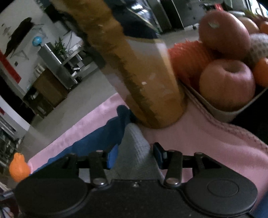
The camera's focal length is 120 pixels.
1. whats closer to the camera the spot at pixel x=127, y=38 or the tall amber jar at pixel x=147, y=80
spot at pixel x=127, y=38
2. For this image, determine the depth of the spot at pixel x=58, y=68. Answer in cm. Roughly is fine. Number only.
165
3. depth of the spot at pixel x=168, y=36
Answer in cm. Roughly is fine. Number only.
150
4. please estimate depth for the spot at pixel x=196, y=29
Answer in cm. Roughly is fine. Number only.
128
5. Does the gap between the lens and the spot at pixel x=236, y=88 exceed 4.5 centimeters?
Yes
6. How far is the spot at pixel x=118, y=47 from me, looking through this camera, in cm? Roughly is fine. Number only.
11
